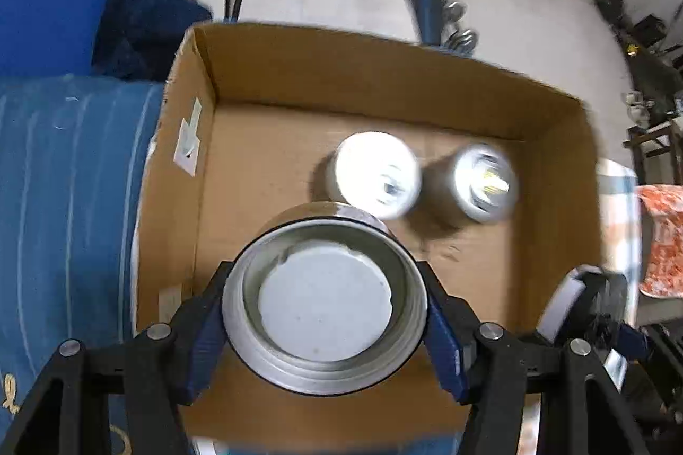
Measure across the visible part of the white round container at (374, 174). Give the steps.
Real span ≈ 7.3 cm
Edges: (332, 156), (419, 190)
Span in the image = √((419 − 332)² + (190 − 156)²) = 93 px
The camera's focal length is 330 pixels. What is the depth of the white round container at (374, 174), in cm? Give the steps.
Distance from the camera = focal length × real span / span in the image = 330 × 7.3 / 93 = 25.9 cm
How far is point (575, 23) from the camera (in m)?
1.461
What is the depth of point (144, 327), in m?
0.149
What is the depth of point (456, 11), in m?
1.134
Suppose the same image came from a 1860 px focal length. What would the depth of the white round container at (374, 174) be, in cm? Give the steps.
Distance from the camera = focal length × real span / span in the image = 1860 × 7.3 / 93 = 146.0 cm
